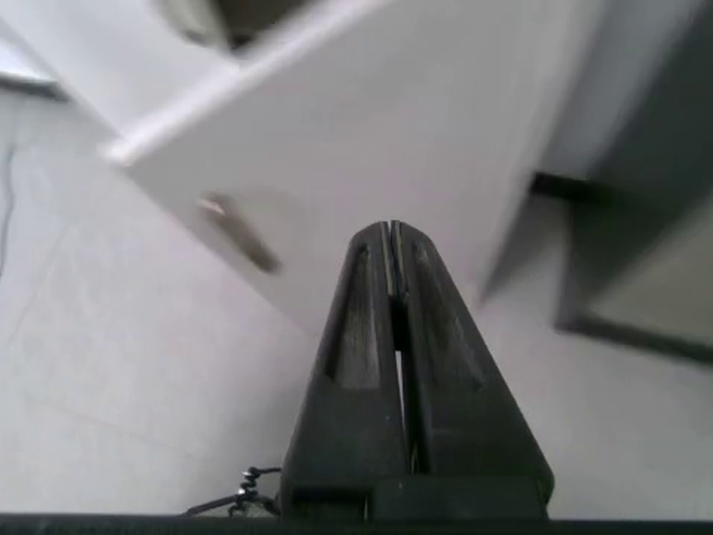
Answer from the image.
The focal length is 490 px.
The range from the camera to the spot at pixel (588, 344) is 0.99 m.
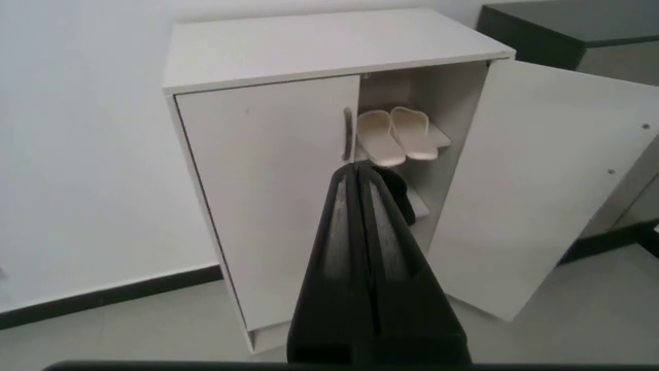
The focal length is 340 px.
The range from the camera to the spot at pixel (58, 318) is 1.05 m.
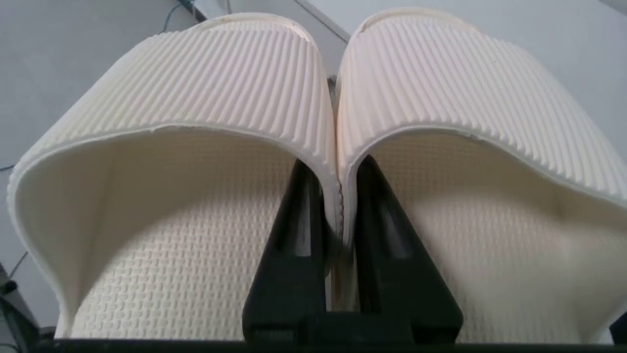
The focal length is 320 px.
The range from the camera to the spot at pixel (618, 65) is 0.41 m.
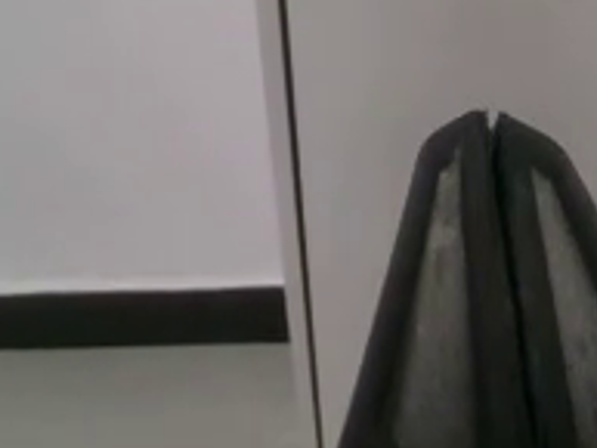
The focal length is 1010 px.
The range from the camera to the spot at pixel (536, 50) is 0.46 m.
